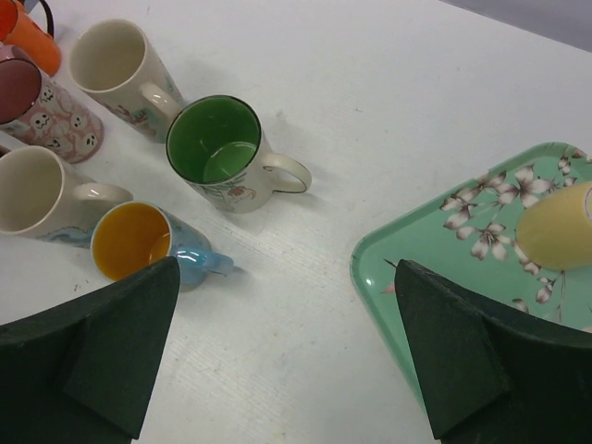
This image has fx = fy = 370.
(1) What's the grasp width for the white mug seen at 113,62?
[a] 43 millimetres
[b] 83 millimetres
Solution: [b]
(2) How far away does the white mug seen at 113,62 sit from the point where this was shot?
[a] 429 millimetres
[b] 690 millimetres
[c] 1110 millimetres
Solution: [a]
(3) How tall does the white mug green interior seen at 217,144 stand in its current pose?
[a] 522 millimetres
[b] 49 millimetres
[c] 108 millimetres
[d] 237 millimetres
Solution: [c]
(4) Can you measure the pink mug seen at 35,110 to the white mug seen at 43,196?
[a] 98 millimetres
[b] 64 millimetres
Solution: [a]
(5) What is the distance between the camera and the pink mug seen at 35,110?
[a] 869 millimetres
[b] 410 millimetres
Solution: [b]
